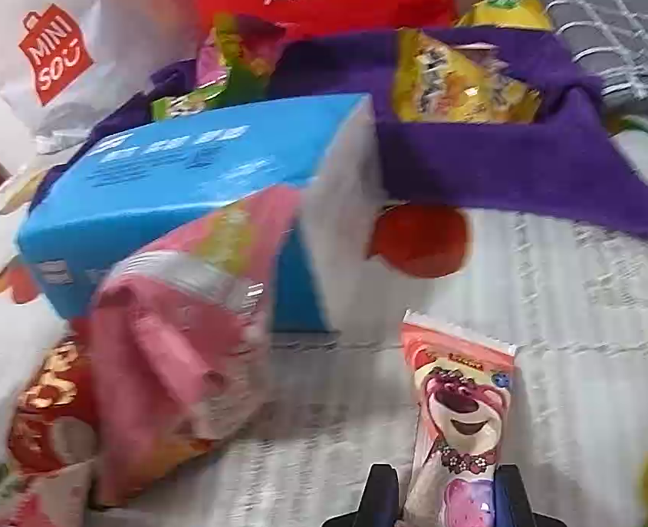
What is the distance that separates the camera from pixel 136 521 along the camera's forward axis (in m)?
0.130

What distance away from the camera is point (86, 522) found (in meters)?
0.134

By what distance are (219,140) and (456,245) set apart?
0.105 metres

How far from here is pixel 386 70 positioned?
36.1cm

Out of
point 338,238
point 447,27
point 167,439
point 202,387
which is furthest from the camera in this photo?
point 447,27

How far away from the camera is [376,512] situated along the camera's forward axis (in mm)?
87

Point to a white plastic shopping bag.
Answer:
(52, 14)

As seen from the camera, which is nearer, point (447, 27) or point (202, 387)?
point (202, 387)

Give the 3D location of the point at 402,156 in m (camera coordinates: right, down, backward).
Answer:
(0.034, -0.049, -0.210)

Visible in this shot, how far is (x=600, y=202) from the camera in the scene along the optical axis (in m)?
0.178

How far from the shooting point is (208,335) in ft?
0.385

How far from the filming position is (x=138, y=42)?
0.404 metres

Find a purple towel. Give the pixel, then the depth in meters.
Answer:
(512,176), 0.194 meters

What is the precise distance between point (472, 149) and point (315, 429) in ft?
0.440

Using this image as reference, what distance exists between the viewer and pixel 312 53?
1.281ft

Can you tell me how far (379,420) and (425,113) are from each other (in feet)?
0.561

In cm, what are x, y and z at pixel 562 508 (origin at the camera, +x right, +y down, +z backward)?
(6.2, 6.4, -10.1)

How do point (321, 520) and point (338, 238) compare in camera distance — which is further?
point (338, 238)

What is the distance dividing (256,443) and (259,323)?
4.2cm
